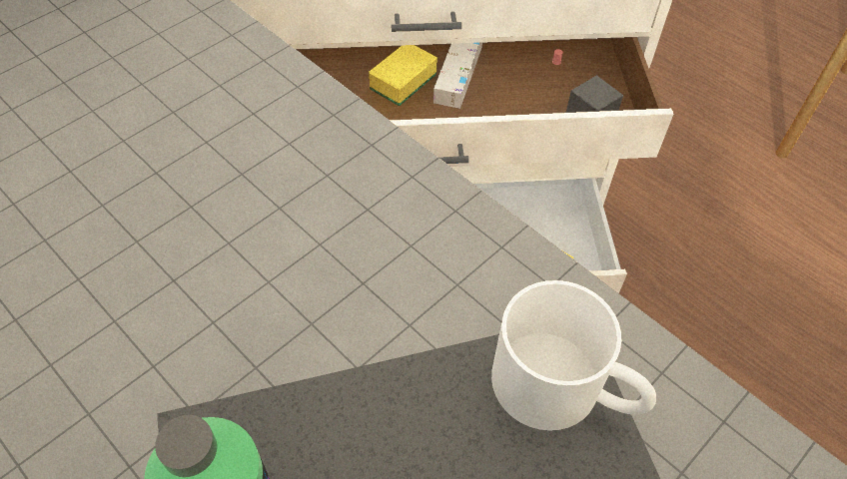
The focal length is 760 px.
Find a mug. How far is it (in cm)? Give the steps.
Position in the image: (561, 350)
Edges: (553, 280), (580, 421)
Apparent size = sqrt((580 - 553)^2 + (421 - 280)^2) = 144 px
Physical size ≈ 10.5 cm
Distance = focal length * physical size / apparent size = 760 * 10.5 / 144 = 55.4 cm
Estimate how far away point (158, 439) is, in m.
0.41
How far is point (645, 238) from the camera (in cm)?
161.0
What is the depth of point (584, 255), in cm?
155.4
